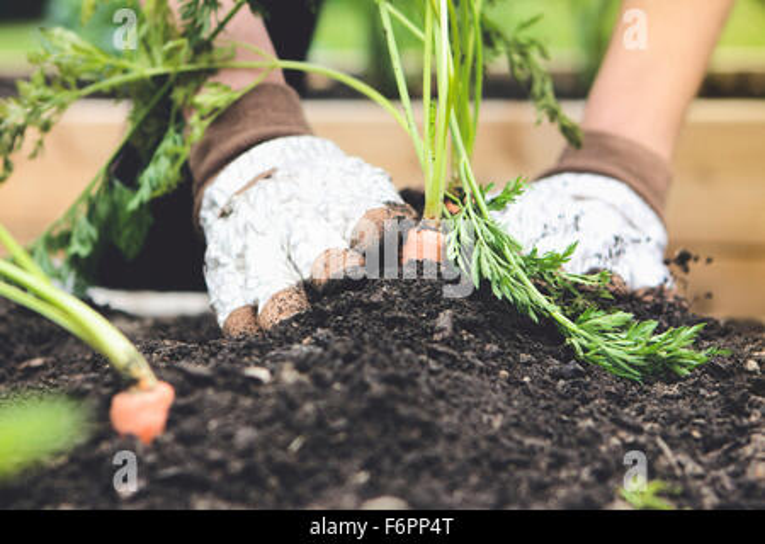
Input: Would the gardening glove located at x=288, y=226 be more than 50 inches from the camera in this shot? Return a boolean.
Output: false
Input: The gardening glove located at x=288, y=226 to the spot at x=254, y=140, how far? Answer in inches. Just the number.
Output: 3.4
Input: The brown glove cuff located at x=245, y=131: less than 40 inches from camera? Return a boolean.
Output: true
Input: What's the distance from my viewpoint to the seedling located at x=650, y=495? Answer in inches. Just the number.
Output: 16.7
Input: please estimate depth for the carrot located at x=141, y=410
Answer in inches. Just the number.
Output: 16.9
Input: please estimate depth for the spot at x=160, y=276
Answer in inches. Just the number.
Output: 33.9
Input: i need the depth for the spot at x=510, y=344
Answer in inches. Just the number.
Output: 20.3
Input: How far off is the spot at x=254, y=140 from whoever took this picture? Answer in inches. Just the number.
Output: 24.6
